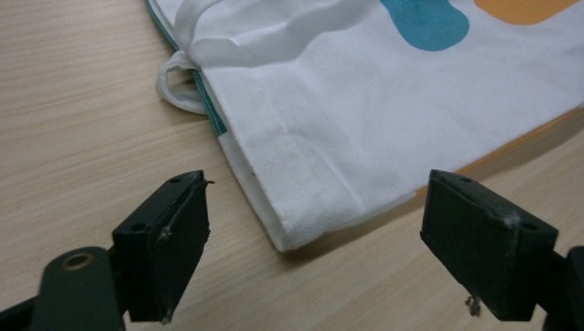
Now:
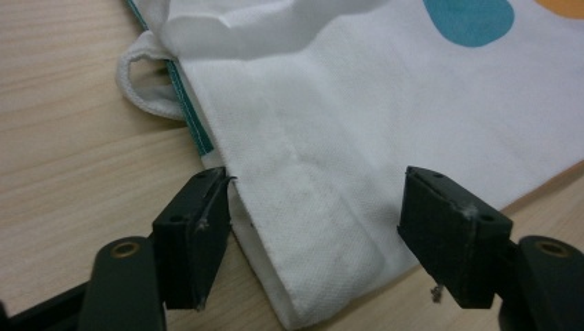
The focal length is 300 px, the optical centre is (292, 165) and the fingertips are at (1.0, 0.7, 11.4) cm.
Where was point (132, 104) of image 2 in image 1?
[168, 102]
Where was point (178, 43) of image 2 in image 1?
[200, 57]
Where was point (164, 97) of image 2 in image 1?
[192, 99]
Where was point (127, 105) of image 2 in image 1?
[164, 103]
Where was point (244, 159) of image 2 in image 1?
[248, 132]
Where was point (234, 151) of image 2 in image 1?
[241, 126]
